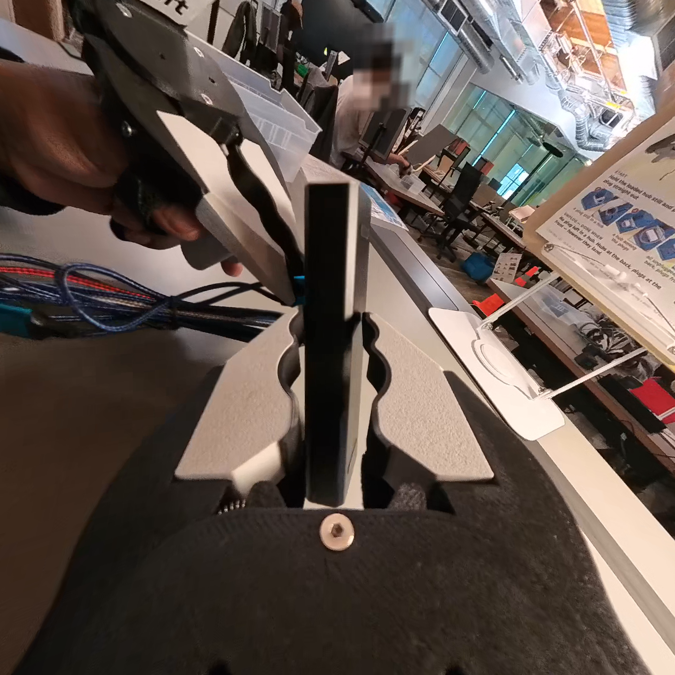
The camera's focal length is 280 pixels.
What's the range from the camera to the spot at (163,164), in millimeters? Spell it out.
One hundred twenty-seven millimetres.
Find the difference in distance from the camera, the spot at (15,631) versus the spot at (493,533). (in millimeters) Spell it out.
Forty-six millimetres.
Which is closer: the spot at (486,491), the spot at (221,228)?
The spot at (486,491).
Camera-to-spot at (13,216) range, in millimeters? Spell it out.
Two hundred eight millimetres.
